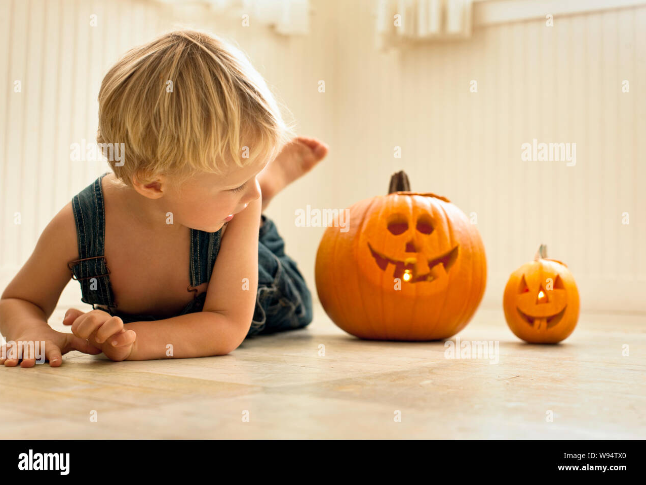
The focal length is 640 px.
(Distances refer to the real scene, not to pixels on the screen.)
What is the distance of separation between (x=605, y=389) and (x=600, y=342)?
574mm

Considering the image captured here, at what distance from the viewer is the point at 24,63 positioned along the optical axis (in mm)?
1713

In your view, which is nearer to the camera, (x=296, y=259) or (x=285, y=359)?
(x=285, y=359)

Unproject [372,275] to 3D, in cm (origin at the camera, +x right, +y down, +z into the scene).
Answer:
(9, 6, 119)

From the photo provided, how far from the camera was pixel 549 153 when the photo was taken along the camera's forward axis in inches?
87.8

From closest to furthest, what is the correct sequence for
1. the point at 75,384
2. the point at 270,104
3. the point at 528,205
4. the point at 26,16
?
the point at 75,384 < the point at 270,104 < the point at 26,16 < the point at 528,205

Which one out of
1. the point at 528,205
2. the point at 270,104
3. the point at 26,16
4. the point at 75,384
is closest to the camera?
the point at 75,384

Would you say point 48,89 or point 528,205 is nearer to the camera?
point 48,89

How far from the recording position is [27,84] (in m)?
1.72

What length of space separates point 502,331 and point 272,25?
4.90ft

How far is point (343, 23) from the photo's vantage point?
267 cm

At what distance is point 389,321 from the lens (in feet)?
3.98

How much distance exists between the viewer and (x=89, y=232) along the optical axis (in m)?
0.90

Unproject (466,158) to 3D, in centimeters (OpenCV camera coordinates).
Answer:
(53, -31, 237)

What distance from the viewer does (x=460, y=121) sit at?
239 cm

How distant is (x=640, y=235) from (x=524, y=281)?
1109 millimetres

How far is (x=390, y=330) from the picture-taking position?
4.02ft

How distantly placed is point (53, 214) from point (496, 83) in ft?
5.15

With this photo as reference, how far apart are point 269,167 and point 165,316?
53 centimetres

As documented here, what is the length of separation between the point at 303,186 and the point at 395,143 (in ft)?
1.34

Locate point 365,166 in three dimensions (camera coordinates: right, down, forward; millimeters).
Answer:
(173, -311, 2613)

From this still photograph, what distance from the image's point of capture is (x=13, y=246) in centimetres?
174

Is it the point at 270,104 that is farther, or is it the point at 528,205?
the point at 528,205
